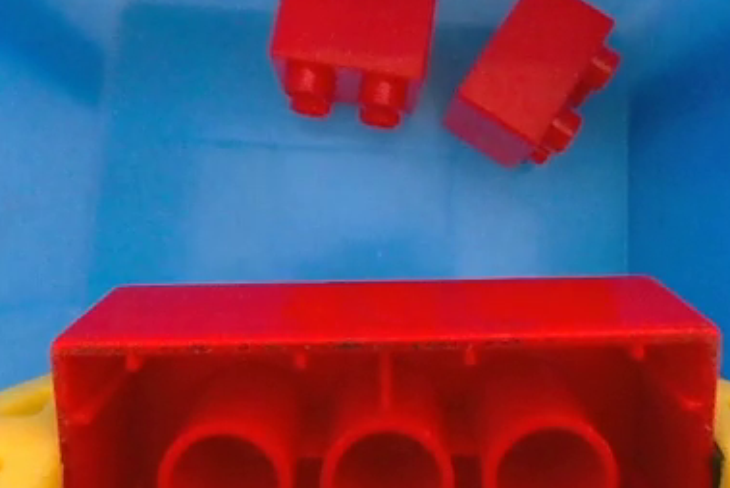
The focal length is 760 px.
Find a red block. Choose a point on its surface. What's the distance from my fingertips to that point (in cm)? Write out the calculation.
Where the fingertips would meet: pixel (389, 415), depth ≈ 9.4 cm
Red block: pixel (382, 436), depth ≈ 6.9 cm
Ahead = object depth − fingertip depth = 6.9 − 9.4 = -2.5 cm
Right of the fingertips ≈ -0.1 cm
Down from the fingertips ≈ -0.7 cm
Straight-line distance = √(ahead² + right² + down²) = √((-2.5)² + (-0.1)² + (-0.7)²) = 2.6 cm
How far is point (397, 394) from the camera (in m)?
0.067
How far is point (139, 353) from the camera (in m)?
0.065
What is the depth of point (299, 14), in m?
0.152
